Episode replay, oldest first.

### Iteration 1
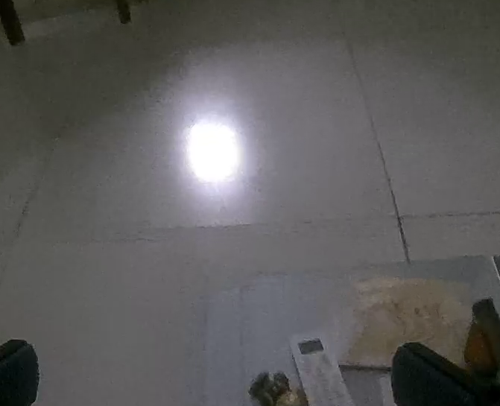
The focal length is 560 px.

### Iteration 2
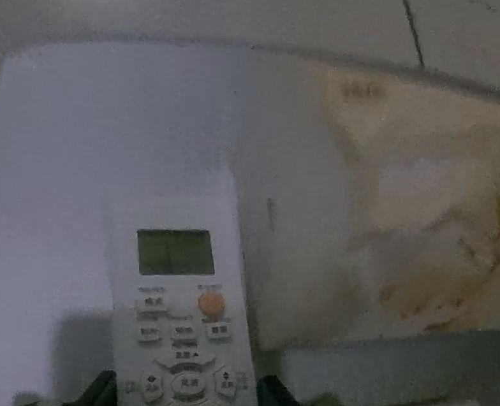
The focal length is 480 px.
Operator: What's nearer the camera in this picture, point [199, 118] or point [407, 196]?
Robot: Point [407, 196]
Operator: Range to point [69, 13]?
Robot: Approximately 23.2 cm
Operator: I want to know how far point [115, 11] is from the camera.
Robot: Approximately 23.8 cm
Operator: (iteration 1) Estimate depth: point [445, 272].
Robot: Approximately 71.0 cm
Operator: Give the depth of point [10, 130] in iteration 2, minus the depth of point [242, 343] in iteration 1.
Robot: -46.0 cm
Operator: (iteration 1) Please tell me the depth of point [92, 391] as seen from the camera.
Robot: Approximately 62.8 cm
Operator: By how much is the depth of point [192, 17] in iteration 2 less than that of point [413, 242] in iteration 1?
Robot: 51.3 cm
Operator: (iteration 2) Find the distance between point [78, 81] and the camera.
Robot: Approximately 21.6 cm
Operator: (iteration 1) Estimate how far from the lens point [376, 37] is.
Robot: Approximately 116.4 cm
